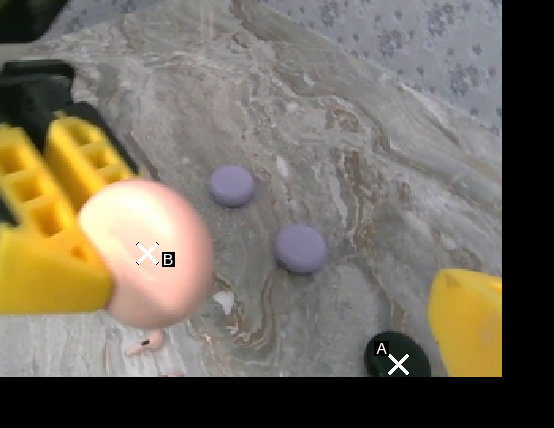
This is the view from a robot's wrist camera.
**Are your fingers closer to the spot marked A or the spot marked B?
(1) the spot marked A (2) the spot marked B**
2

